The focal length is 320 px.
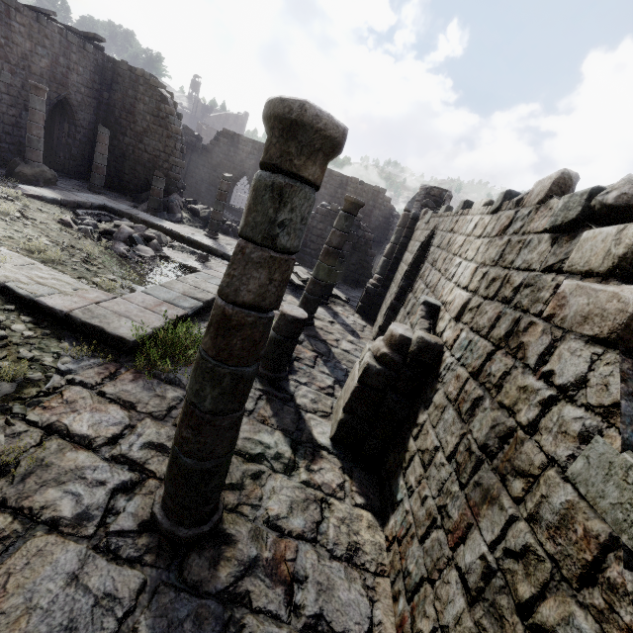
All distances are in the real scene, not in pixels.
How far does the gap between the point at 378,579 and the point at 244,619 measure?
1527 millimetres

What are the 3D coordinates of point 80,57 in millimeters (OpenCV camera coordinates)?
(-12402, -13599, 16641)

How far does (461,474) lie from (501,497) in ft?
1.97

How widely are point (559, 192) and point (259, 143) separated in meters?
28.0

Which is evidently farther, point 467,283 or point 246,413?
point 246,413

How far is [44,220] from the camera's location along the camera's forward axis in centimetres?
969

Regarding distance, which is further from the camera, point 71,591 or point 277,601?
point 277,601

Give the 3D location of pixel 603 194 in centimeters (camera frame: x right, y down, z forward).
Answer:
(228, -97, 251)

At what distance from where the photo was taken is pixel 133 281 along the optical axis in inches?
340

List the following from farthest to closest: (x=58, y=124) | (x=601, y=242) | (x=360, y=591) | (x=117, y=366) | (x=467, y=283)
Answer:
(x=58, y=124), (x=117, y=366), (x=467, y=283), (x=360, y=591), (x=601, y=242)

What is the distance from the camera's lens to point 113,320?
573 centimetres

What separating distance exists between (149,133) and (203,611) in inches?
892

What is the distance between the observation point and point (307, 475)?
15.1 ft

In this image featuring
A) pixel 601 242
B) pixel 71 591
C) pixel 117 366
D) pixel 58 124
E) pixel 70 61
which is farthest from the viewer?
pixel 58 124

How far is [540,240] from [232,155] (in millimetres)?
29231

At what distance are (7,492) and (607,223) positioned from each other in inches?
232

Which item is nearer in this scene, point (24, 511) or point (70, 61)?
point (24, 511)

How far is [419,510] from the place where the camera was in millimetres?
3465

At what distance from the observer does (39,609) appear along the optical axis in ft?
7.86

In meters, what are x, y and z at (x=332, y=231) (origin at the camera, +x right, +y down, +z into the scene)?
(0.47, -2.42, 9.04)

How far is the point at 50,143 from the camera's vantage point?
706 inches

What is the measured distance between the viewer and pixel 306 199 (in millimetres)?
2303

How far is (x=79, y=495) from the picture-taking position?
323 centimetres
